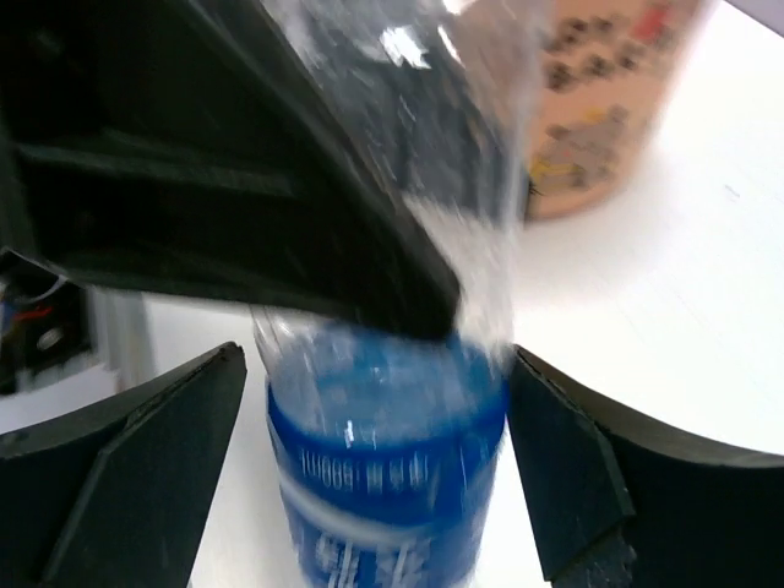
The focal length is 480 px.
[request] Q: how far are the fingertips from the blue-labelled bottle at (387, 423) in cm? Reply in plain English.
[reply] The gap between the jaw tips and the blue-labelled bottle at (387, 423) is about 3.9 cm.
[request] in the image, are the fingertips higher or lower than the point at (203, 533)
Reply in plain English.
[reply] The fingertips are higher in the image.
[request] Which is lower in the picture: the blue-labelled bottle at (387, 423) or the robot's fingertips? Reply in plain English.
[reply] The blue-labelled bottle at (387, 423) is lower in the picture.
